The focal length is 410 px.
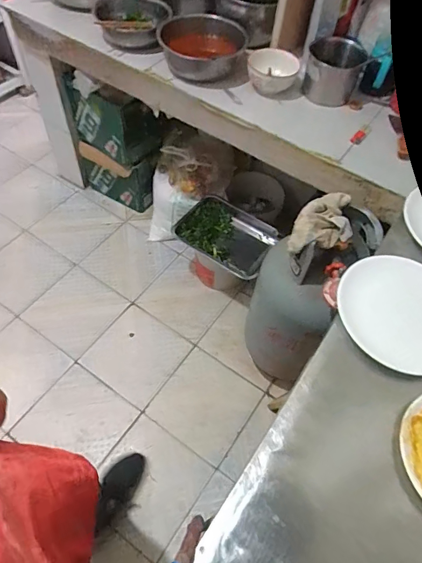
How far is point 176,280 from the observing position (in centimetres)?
164.0

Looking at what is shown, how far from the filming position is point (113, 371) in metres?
1.424

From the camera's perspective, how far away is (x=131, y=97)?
1255 millimetres

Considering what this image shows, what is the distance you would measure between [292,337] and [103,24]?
1.009 m

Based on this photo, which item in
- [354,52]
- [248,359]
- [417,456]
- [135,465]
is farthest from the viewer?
[248,359]

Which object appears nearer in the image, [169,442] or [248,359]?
[169,442]

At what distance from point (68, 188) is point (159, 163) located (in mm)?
552

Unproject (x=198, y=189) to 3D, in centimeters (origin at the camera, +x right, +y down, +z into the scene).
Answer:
(-4.6, -35.2, 155.5)

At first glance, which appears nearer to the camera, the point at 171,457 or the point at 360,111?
the point at 360,111

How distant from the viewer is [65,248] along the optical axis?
171.5cm

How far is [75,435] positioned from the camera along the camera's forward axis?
1.286 m

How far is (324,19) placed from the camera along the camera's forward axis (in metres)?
1.089

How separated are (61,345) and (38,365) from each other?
0.332 ft

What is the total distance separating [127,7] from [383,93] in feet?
2.532

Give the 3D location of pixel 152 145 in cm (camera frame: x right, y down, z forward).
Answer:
(-21.9, -51.2, 152.9)

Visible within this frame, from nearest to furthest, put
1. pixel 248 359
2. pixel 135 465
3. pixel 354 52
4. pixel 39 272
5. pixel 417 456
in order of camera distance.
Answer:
pixel 417 456 → pixel 354 52 → pixel 135 465 → pixel 248 359 → pixel 39 272

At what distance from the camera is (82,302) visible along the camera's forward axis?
1574 millimetres

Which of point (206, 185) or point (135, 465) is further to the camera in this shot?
point (206, 185)

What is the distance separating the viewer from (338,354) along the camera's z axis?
720 millimetres

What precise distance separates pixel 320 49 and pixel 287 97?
0.458 ft

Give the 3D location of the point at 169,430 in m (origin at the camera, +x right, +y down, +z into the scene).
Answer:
(-0.134, 0.487, 1.329)

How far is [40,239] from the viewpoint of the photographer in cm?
172.7

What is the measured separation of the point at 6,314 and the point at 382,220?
135.2 cm
